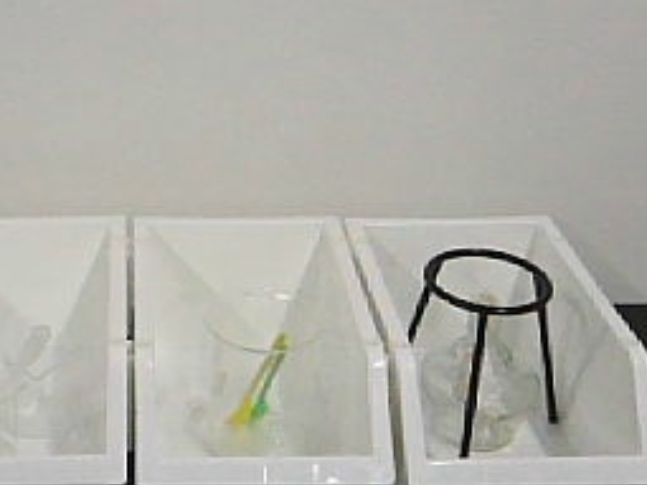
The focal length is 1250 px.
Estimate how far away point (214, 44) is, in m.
0.937
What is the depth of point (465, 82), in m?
0.947
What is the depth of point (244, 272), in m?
0.932
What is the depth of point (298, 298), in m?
0.939
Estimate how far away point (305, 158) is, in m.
0.974
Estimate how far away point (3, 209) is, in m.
0.983
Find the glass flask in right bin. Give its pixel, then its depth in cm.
(511, 425), 86.9 cm
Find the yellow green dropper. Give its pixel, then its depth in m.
(252, 410), 0.860 m
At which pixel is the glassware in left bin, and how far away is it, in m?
(11, 407), 0.880 m
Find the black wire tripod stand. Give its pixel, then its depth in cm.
(432, 293), 92.7 cm
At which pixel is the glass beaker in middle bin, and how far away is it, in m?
(254, 354), 0.943 m
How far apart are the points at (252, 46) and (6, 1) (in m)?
0.186
